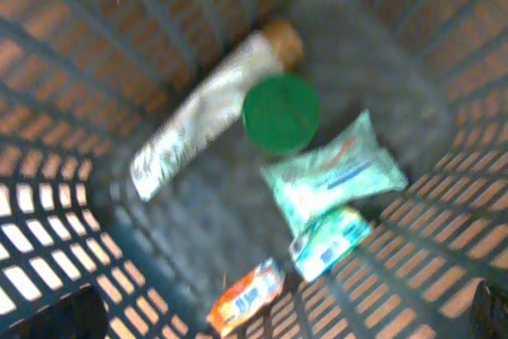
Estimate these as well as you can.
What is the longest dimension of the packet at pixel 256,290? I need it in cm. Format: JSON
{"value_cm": 8.1}
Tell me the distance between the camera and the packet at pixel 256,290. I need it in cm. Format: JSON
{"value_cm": 33.4}
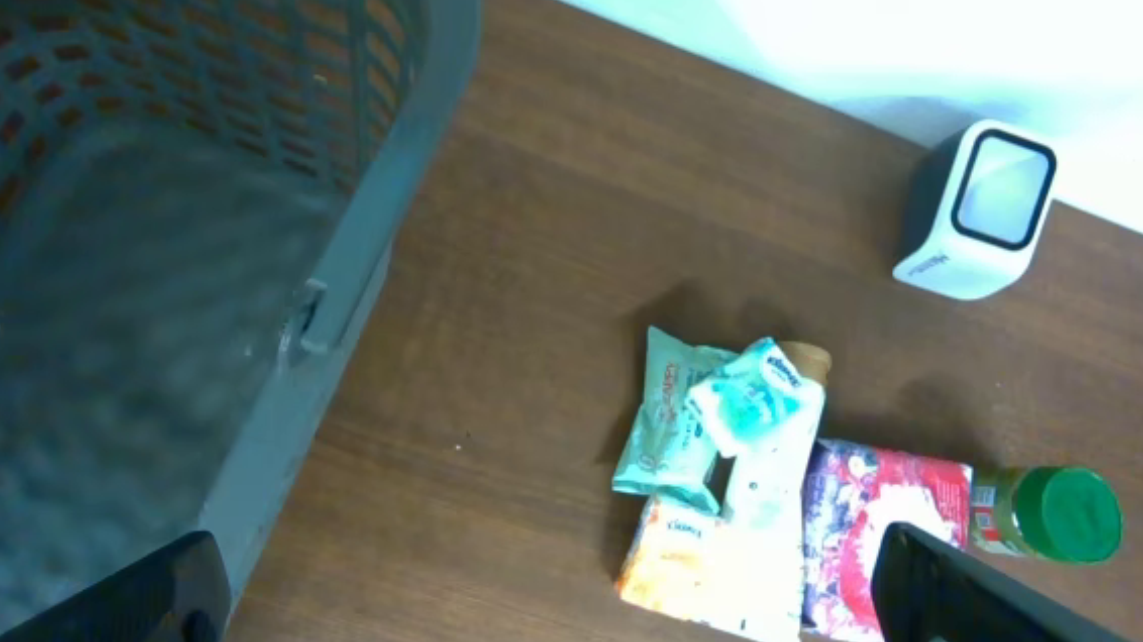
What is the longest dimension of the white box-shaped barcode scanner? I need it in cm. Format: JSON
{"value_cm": 14.2}
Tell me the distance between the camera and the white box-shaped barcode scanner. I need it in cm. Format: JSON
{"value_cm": 51.0}
